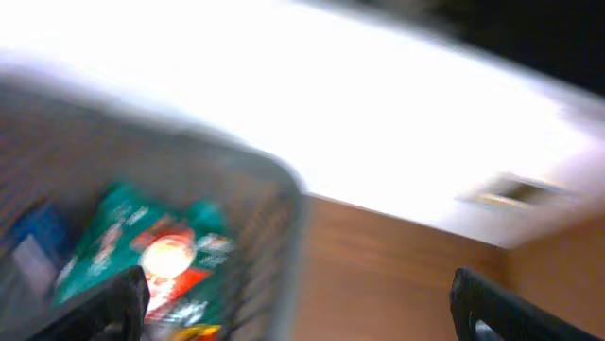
<question>Should you shift left or right to be lined up with the green packet at (149,236)?</question>
<answer>Easy: left.</answer>
<question>Project the fingertip-to-green packet at (149,236) vector onto the approach axis: how long is it?</question>
<answer>I'd say 262 mm.</answer>
